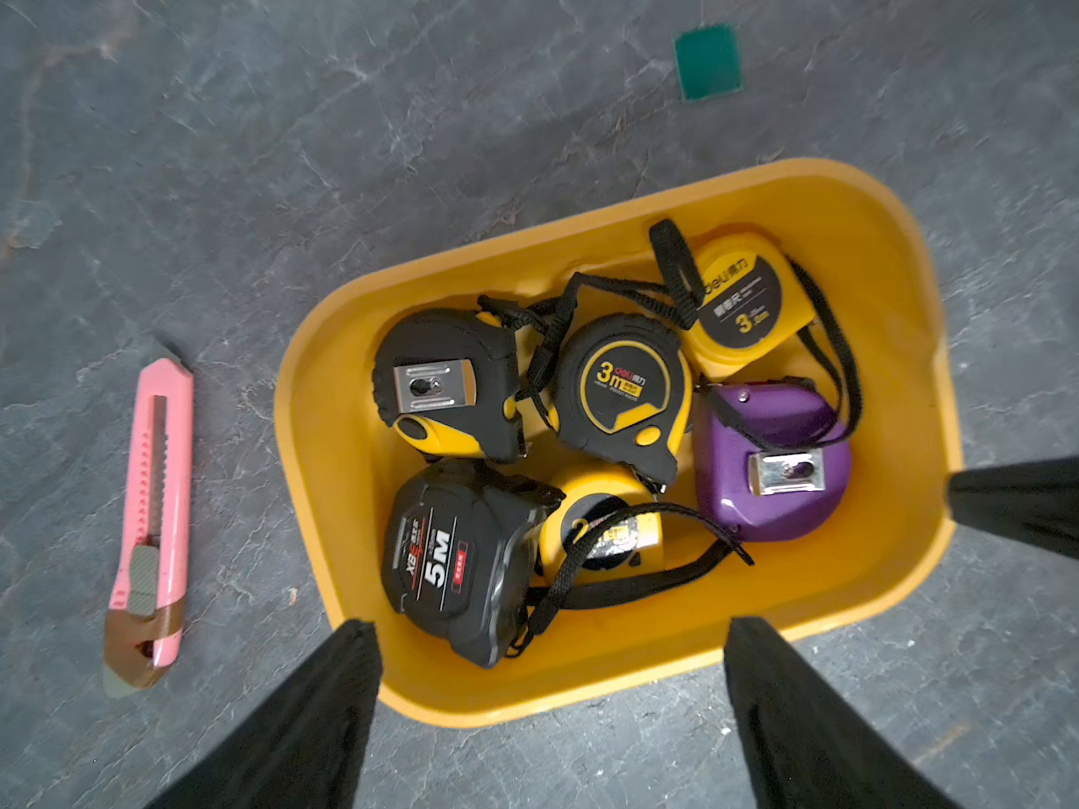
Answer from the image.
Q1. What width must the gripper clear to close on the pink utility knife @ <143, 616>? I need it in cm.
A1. Somewhere near 3.0 centimetres.

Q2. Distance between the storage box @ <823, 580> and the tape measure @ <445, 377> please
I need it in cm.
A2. Somewhere around 18.3 centimetres.

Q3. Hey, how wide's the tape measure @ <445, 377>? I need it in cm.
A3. Just about 6.5 centimetres.

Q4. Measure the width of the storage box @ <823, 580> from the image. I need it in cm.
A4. Looks like 16.9 centimetres.

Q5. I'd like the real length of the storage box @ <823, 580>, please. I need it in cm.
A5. 25.0 centimetres, roughly.

